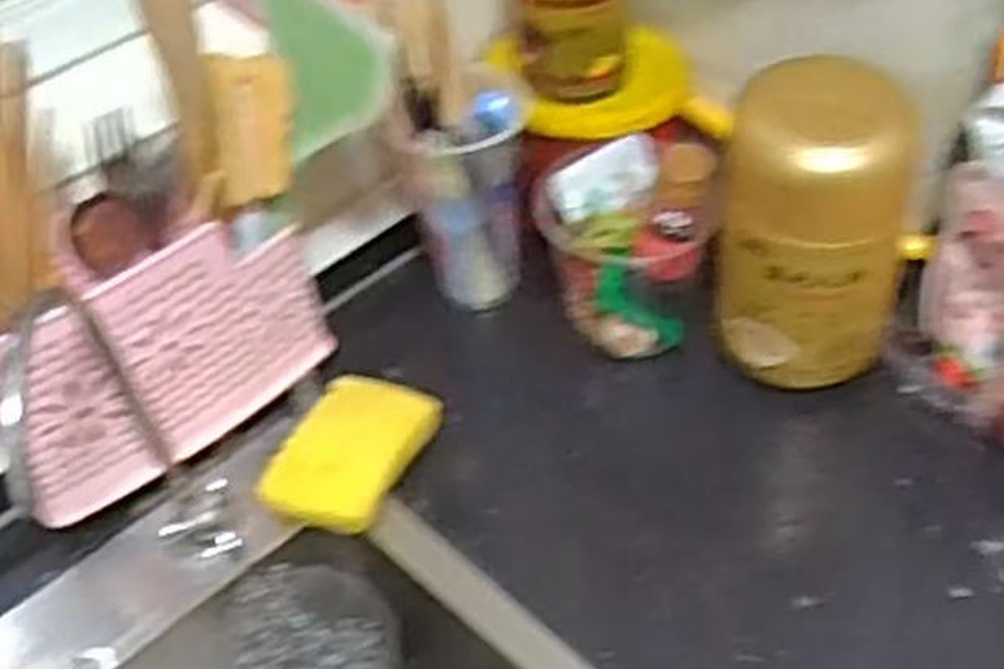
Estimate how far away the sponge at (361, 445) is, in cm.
72.4
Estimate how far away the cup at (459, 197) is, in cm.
78.2
